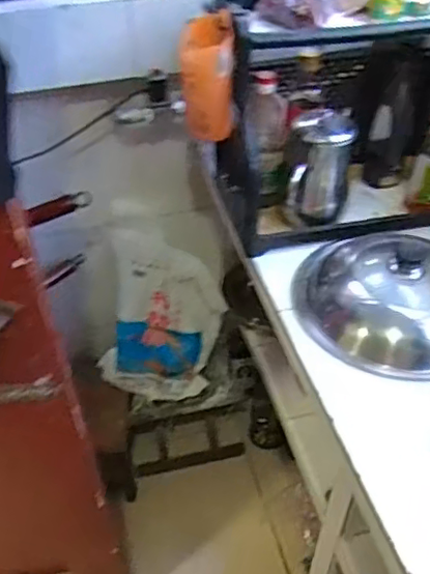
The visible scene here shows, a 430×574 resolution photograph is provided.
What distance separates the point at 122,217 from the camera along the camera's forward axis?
4.604ft

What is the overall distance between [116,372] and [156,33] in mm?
754

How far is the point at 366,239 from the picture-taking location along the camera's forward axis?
99.4 cm

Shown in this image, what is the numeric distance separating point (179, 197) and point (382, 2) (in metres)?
0.603

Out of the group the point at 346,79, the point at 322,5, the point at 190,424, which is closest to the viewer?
the point at 322,5

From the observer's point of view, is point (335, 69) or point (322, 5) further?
point (335, 69)

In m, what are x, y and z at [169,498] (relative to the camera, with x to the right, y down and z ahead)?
(-0.127, 0.589, 1.645)

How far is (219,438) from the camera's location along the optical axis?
5.471 ft

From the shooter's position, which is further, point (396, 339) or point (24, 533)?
point (24, 533)

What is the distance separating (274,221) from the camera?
105.0cm

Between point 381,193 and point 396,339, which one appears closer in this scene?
point 396,339

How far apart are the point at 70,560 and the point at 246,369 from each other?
0.678m

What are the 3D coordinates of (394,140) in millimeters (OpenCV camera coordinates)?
(320, -259, 1117)

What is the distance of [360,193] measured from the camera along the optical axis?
1151mm

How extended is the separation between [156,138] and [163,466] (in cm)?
89.1

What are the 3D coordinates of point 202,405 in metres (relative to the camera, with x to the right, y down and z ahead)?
(-0.031, 0.302, 1.525)

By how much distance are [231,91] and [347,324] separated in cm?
38.0

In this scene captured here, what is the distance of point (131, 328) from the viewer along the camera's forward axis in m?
1.448

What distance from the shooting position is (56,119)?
43.91 inches

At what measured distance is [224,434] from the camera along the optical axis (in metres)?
1.665

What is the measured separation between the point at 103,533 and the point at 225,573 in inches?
12.48

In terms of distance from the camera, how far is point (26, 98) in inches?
40.68

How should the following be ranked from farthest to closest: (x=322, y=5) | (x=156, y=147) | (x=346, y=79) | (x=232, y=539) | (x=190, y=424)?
(x=190, y=424) > (x=232, y=539) > (x=156, y=147) > (x=346, y=79) > (x=322, y=5)
